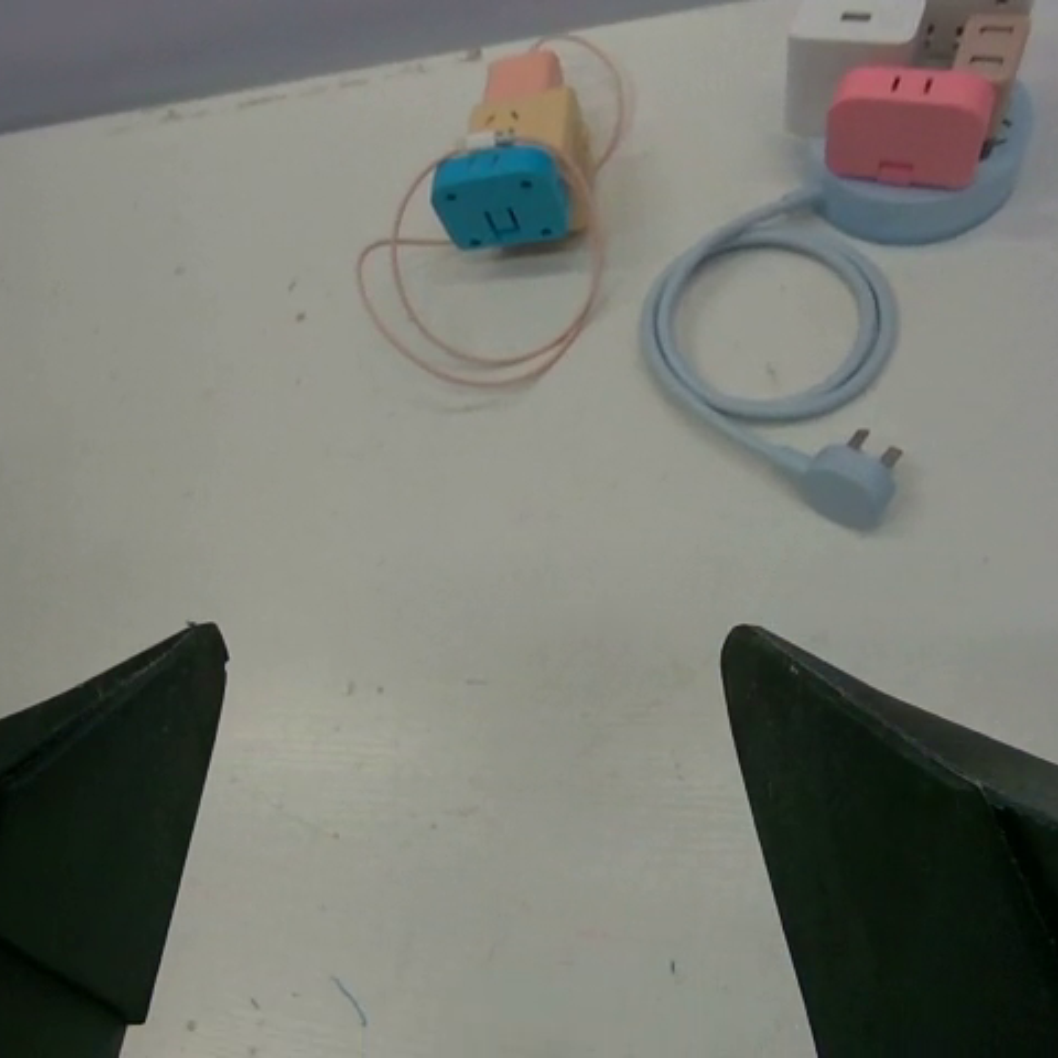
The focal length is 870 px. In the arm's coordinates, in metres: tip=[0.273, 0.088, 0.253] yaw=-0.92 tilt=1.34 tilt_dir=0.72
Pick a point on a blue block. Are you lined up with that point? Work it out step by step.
Blue block: pixel (499, 197)
Going straight down, the gripper lands at: (644, 831)
Gap right in the picture ≈ -0.040 m
Gap up in the picture ≈ 0.294 m
Picture right, in the arm's axes = (cos(yaw), sin(yaw)) = (cos(-0.92), sin(-0.92)) = (0.606, -0.796)
Picture up, in the arm's axes = (-sin(yaw), cos(yaw)) = (0.796, 0.606)
Move = gap right × picture right + gap up × picture up = -0.040 × (0.606, -0.796) + 0.294 × (0.796, 0.606) = (0.210, 0.210) m
Target = tip + move = (0.273, 0.088) + (0.210, 0.210) = (0.483, 0.298) m
Distance to move = √(0.210² + 0.210²) = 0.297 m
Lined up (within 0.02 m)? 0.297 ≥ 0.02, so no
